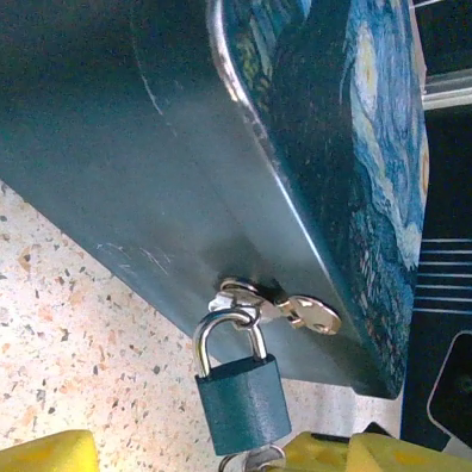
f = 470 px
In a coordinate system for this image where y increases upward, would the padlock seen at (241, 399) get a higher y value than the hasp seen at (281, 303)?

no

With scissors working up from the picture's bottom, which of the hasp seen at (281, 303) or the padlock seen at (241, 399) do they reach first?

the padlock

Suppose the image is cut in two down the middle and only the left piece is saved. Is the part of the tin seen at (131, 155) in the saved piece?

yes

